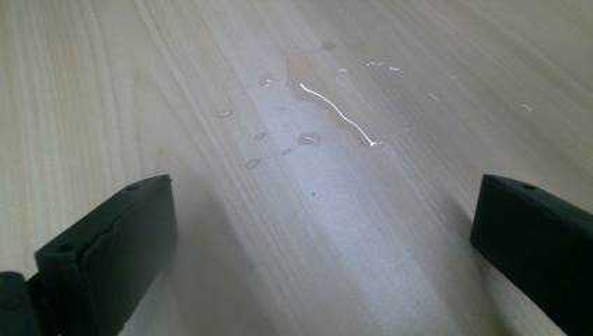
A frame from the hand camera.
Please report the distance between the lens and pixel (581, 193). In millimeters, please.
Roughly 103 mm from the viewpoint.
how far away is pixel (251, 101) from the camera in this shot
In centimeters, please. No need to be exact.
It's about 12 cm away.
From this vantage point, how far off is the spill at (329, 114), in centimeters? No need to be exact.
That's 12 cm.
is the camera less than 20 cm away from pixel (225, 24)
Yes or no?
Yes.
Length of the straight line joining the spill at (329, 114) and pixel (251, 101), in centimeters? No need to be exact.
3 cm
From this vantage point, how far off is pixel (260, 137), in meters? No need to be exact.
Depth: 0.11 m.
